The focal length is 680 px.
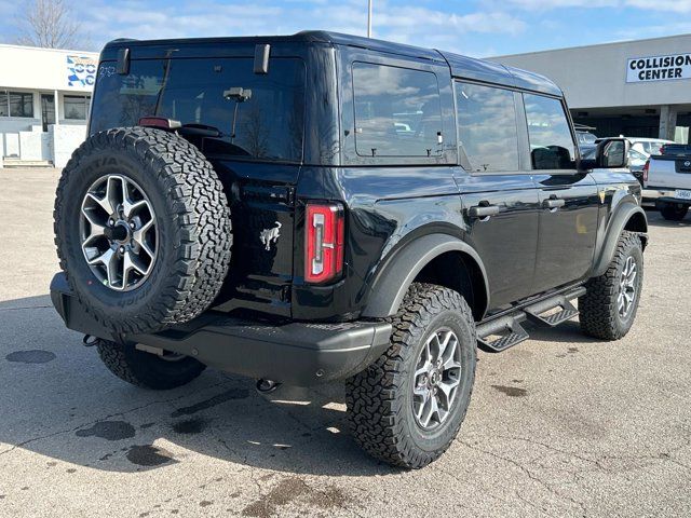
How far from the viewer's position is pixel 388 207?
3.15 meters

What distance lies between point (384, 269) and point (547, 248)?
1.84m

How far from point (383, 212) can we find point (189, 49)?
134cm

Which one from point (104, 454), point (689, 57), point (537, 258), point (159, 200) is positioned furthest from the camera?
point (689, 57)

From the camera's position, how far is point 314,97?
9.99ft

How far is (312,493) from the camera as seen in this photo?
10.4 ft

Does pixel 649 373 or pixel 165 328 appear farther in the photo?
pixel 649 373

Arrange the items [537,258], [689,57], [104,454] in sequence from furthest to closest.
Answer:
[689,57] → [537,258] → [104,454]

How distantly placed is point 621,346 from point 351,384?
10.8 feet

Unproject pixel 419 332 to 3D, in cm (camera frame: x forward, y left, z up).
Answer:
(326, -36, -36)

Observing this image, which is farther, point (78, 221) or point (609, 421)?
point (609, 421)

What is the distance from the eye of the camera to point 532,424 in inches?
157

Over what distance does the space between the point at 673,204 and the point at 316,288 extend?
13.6m

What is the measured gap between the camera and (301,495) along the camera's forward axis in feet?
10.3

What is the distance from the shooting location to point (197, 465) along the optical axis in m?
3.42

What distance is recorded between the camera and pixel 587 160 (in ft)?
17.0

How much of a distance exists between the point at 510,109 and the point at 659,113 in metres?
31.5

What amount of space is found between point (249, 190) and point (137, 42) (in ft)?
4.23

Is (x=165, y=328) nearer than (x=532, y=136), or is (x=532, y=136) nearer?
(x=165, y=328)

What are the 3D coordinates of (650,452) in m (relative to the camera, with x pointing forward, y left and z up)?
(3.65, -1.64, -1.04)

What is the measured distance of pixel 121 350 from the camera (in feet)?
13.6

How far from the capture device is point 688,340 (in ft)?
18.9

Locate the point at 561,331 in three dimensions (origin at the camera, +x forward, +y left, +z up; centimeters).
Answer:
(608, -194, -65)
